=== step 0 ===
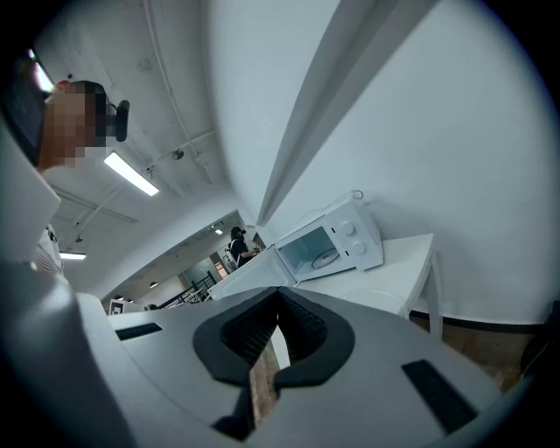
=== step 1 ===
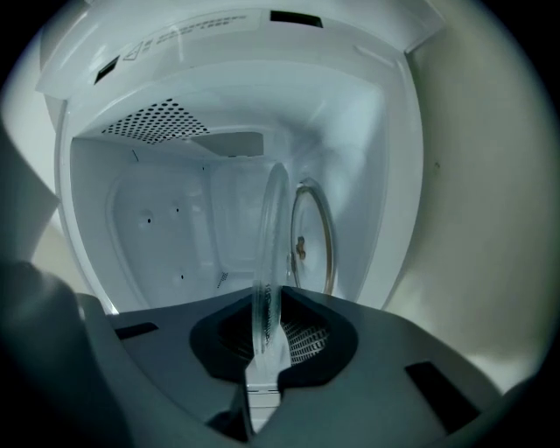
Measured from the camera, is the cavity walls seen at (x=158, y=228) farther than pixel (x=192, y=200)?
No
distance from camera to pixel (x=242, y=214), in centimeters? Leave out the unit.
30.9
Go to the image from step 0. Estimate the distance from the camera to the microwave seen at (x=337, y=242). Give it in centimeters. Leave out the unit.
47.5
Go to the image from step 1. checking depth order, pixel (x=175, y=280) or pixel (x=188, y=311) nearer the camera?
pixel (x=188, y=311)
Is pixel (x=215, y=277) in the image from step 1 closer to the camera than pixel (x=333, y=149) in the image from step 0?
Yes
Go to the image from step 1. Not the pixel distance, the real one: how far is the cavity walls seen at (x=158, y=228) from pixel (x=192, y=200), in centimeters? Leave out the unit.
10.3
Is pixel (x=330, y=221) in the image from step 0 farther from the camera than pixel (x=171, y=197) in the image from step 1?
Yes
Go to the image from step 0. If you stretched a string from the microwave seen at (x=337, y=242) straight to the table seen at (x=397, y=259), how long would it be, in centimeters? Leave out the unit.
22.3
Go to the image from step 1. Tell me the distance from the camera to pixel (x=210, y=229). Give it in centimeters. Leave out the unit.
30.0
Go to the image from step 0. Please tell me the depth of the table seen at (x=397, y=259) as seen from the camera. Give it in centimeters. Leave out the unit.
34.9
